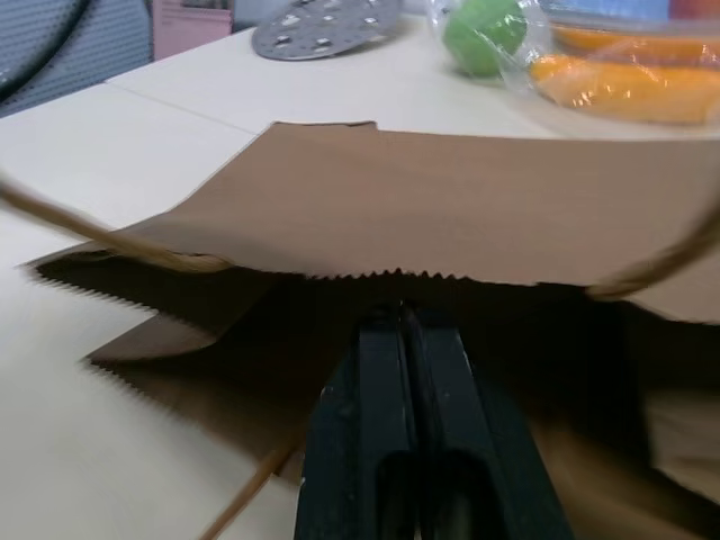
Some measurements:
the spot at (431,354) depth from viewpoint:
7 centimetres
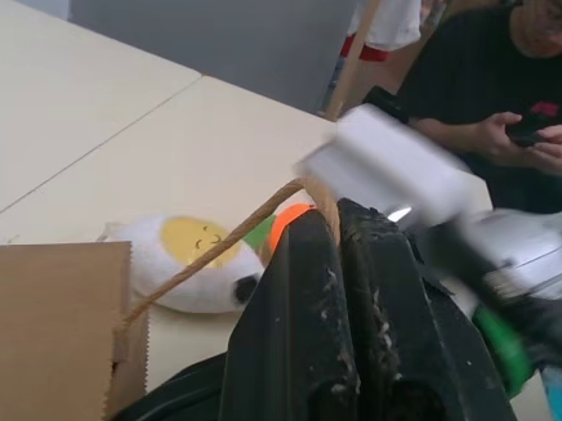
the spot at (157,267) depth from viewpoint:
29 centimetres
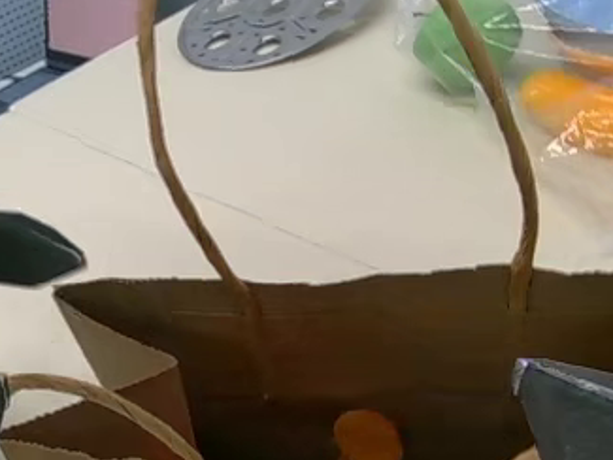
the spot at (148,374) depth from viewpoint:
20 centimetres
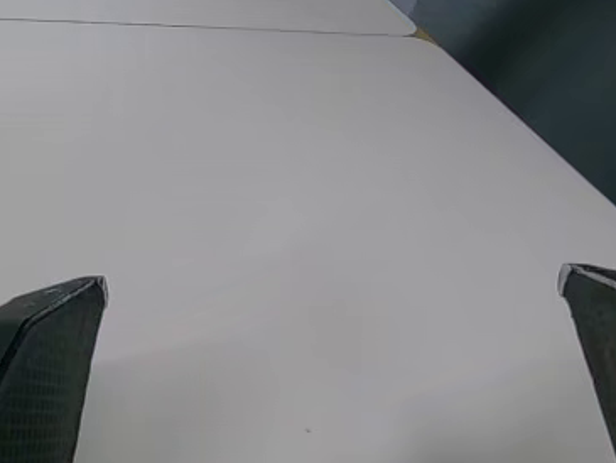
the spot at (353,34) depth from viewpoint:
30 centimetres
